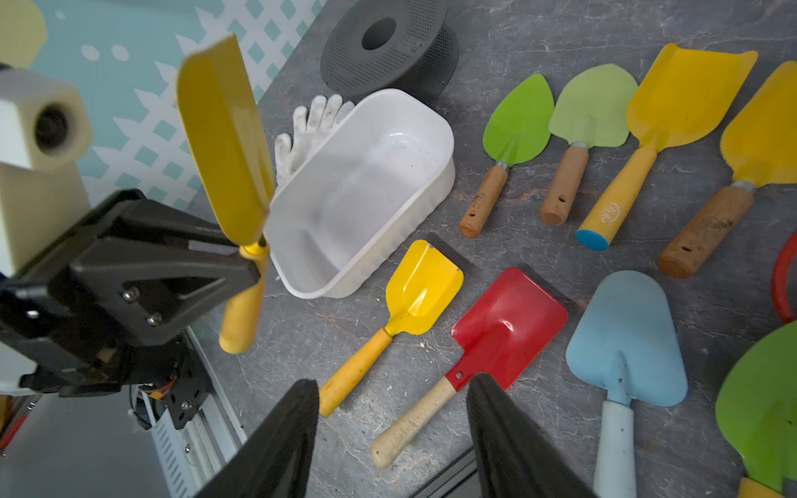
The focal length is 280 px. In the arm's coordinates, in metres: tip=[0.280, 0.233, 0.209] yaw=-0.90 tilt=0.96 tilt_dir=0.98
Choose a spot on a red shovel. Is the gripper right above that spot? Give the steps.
Red shovel: pixel (516, 317)
Where the gripper would land: (479, 386)
Gap right in the picture ≈ 0.041 m
Gap up in the picture ≈ 0.055 m
Picture right, in the arm's axes = (cos(yaw), sin(yaw)) = (cos(-0.90), sin(-0.90)) = (0.622, -0.783)
Picture up, in the arm's axes = (-sin(yaw), cos(yaw)) = (0.783, 0.622)
Move = gap right × picture right + gap up × picture up = 0.041 × (0.622, -0.783) + 0.055 × (0.783, 0.622) = (0.069, 0.002) m
New position = tip + move = (0.280, 0.233) + (0.069, 0.002) = (0.349, 0.235) m
Distance to move = √(0.069² + 0.002²) = 0.069 m
Lined up (within 0.02 m)? 0.069 ≥ 0.02, so no
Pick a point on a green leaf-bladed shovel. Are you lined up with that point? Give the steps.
Green leaf-bladed shovel: pixel (516, 132)
Where the gripper would land: (479, 386)
Gap right in the picture ≈ 0.073 m
Gap up in the picture ≈ 0.250 m
Picture right, in the arm's axes = (cos(yaw), sin(yaw)) = (cos(-0.90), sin(-0.90)) = (0.622, -0.783)
Picture up, in the arm's axes = (-sin(yaw), cos(yaw)) = (0.783, 0.622)
Move = gap right × picture right + gap up × picture up = 0.073 × (0.622, -0.783) + 0.250 × (0.783, 0.622) = (0.241, 0.098) m
New position = tip + move = (0.280, 0.233) + (0.241, 0.098) = (0.521, 0.331) m
Distance to move = √(0.241² + 0.098²) = 0.260 m
Lined up (within 0.02 m)? 0.260 ≥ 0.02, so no
